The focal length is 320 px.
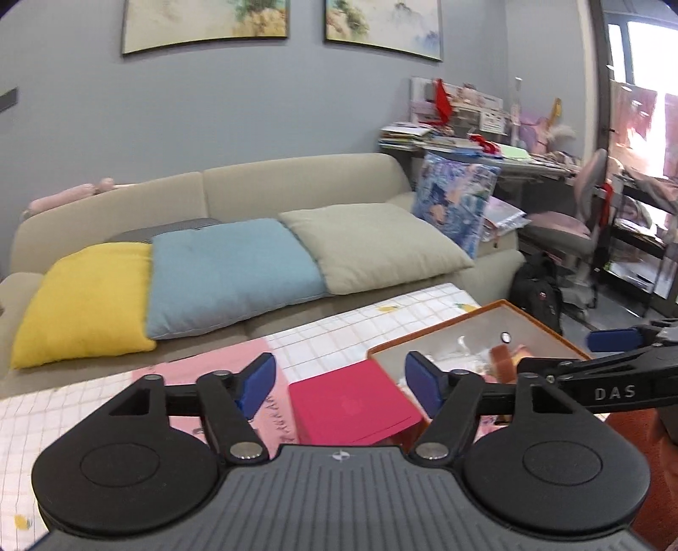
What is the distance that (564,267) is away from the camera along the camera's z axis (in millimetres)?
1570

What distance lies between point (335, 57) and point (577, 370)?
1675mm

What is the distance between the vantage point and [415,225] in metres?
0.912

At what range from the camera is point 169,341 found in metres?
0.599

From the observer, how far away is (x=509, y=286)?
1019mm

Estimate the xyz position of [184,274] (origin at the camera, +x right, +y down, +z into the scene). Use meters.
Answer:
(-0.349, -0.020, 0.647)

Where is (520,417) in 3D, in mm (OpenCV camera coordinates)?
(45, 34, 65)

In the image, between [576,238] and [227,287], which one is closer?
[227,287]

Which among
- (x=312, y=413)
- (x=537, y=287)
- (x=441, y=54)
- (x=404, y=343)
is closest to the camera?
(x=312, y=413)

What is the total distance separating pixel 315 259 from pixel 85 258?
657mm

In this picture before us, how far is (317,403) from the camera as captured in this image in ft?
1.083

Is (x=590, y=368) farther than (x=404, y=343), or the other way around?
(x=404, y=343)

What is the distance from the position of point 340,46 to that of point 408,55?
0.425 m

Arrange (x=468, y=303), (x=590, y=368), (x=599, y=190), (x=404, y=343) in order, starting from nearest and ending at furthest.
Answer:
(x=590, y=368) → (x=404, y=343) → (x=468, y=303) → (x=599, y=190)

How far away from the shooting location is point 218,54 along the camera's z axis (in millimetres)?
1069

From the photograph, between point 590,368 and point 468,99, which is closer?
point 590,368

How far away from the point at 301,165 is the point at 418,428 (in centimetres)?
125.5

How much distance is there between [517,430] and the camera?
0.198 feet

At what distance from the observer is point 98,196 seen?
38.21 inches

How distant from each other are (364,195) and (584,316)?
4.176 feet

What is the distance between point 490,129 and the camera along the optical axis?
157.9 cm

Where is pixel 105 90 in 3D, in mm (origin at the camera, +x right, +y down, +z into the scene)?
(-1037, -851, 899)

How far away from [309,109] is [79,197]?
3.767 feet
